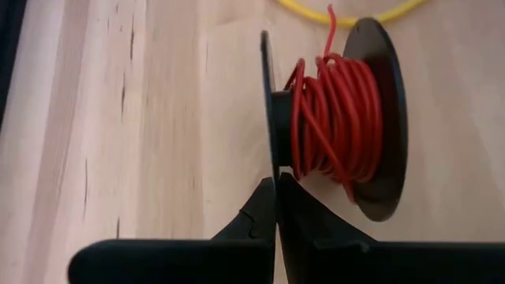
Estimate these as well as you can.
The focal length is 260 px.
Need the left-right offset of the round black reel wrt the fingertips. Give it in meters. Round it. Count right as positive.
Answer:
0.03
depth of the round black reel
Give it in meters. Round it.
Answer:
0.09
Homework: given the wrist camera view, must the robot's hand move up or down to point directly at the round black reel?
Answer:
up
